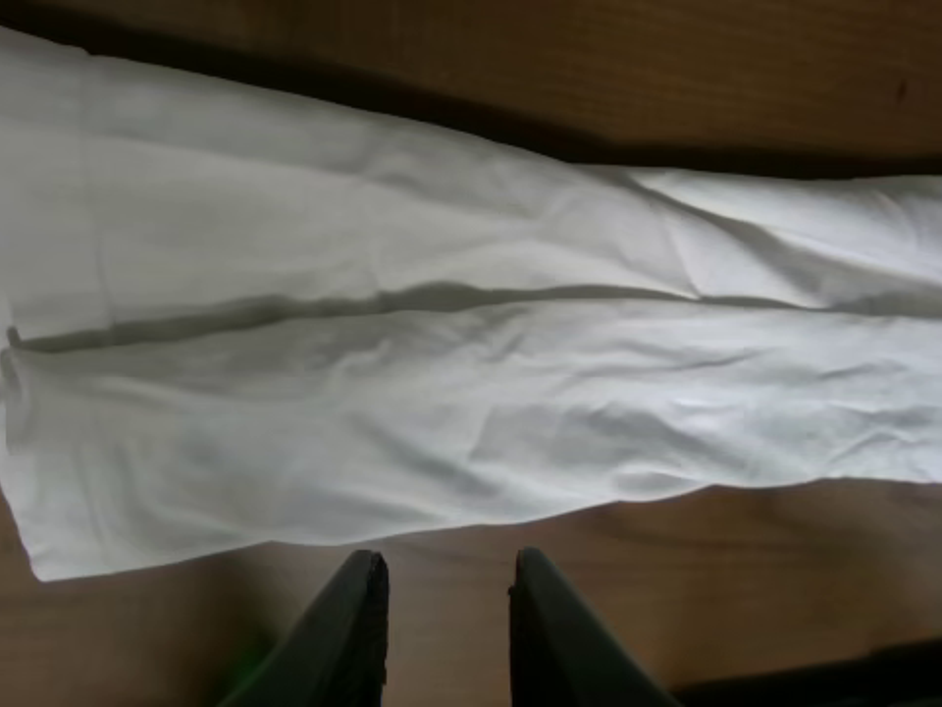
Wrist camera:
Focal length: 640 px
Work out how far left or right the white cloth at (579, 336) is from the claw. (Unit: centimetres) right by 5
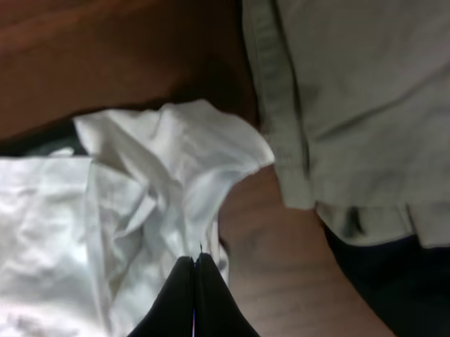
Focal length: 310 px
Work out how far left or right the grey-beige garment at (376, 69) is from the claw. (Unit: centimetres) right by 10
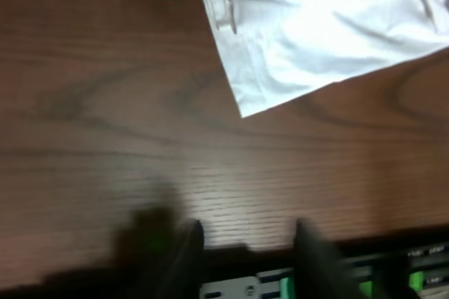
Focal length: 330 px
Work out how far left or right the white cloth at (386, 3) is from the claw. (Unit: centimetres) right by 13
